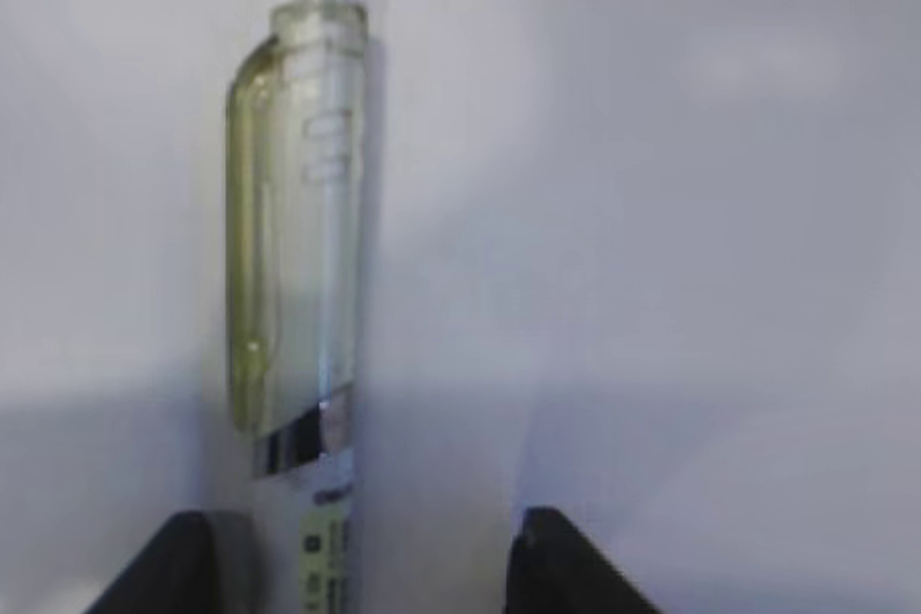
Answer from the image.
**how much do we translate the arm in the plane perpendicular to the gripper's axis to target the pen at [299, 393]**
left by 0.6 centimeters; up by 2.0 centimeters

